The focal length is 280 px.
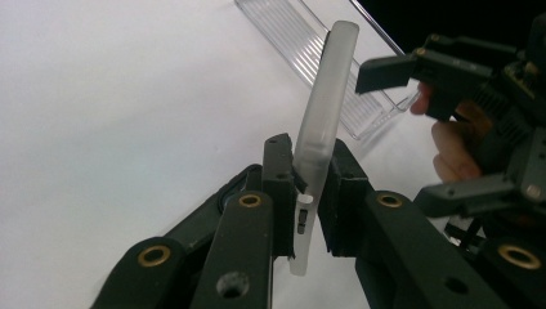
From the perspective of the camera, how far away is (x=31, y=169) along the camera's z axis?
0.661ft

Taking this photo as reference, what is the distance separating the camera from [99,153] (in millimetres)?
225

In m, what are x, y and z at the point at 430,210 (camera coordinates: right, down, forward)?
(0.076, 0.027, 0.134)

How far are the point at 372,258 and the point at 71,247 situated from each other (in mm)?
208

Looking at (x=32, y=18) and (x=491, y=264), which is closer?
(x=491, y=264)

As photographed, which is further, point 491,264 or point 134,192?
point 134,192

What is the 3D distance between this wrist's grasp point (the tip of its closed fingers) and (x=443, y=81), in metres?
0.139

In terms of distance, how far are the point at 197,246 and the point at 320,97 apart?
6.0 centimetres

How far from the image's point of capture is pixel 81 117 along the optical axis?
23.1cm

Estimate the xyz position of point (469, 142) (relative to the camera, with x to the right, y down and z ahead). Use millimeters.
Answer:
(152, -10, 215)

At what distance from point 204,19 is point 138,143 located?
0.182 metres

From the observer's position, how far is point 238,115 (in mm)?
299

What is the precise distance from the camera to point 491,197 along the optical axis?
13.3 cm

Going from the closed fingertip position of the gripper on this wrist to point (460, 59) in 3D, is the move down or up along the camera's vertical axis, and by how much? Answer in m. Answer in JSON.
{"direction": "up", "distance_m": 0.065}

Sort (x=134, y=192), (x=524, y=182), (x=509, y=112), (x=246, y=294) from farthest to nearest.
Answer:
(x=134, y=192), (x=509, y=112), (x=524, y=182), (x=246, y=294)

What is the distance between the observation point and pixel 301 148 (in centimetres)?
8.7

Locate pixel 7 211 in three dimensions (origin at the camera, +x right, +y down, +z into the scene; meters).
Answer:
(-0.178, 0.038, 0.186)

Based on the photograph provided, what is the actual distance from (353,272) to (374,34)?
39.9 cm

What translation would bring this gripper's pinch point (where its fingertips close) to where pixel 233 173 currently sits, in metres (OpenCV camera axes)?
(-0.048, 0.016, 0.157)

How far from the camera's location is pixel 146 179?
0.761 feet

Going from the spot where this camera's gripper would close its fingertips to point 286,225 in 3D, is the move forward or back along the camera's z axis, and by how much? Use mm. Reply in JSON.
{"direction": "back", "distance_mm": 31}

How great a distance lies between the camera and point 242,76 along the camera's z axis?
32.3 cm

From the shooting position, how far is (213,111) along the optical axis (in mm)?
288

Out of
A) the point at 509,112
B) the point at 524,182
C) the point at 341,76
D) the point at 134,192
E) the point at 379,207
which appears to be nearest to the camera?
the point at 379,207

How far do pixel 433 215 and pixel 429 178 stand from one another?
11.59 inches

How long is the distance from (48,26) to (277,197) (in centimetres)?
29.7

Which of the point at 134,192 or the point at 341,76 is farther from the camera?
the point at 134,192
